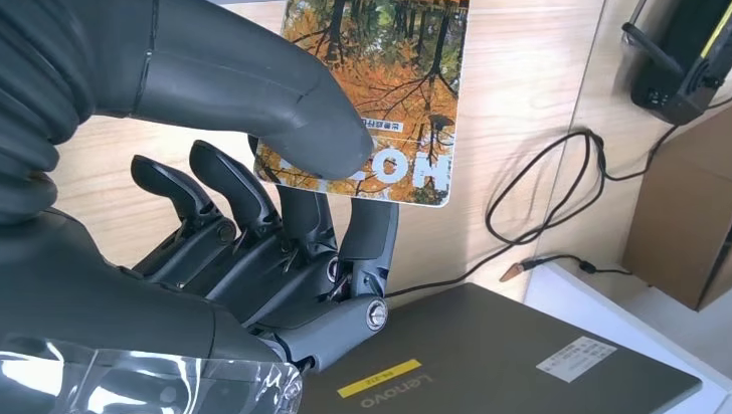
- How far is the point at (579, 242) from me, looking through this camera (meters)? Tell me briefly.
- Maybe 0.604 m.
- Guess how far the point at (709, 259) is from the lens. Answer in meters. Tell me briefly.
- The depth is 0.579 m.
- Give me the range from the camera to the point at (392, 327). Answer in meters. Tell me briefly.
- I'd estimate 0.438 m.
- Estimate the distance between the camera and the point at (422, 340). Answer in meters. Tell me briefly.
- The depth is 0.409 m.
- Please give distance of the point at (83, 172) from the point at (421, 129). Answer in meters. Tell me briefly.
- Just about 0.260 m.
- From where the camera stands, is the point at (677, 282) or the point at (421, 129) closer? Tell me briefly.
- The point at (421, 129), by the look of it.
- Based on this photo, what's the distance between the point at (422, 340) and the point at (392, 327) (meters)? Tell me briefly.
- My estimate is 0.040 m.
